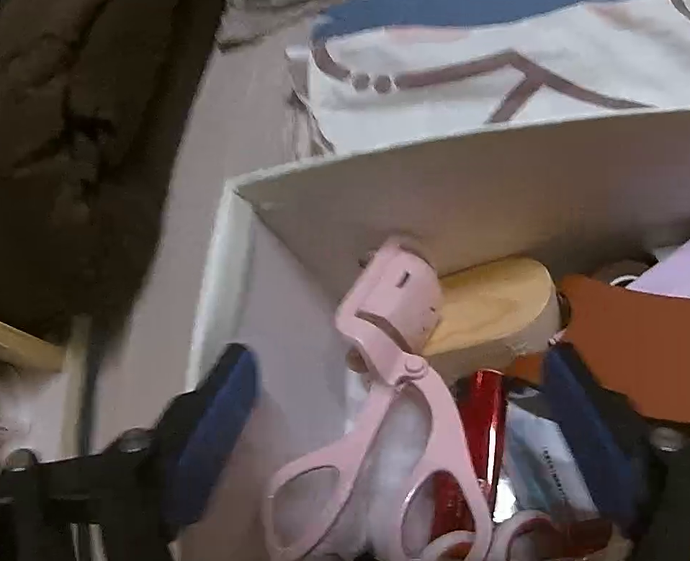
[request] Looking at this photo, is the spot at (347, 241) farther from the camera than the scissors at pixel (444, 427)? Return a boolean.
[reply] true
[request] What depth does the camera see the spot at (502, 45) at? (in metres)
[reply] approximately 0.248 metres
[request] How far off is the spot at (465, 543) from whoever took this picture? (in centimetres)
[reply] approximately 11.9 centimetres
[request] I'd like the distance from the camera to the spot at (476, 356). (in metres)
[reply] approximately 0.160 metres
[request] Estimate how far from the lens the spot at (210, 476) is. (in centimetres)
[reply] approximately 8.8 centimetres
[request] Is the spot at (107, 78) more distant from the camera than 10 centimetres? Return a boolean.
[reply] true
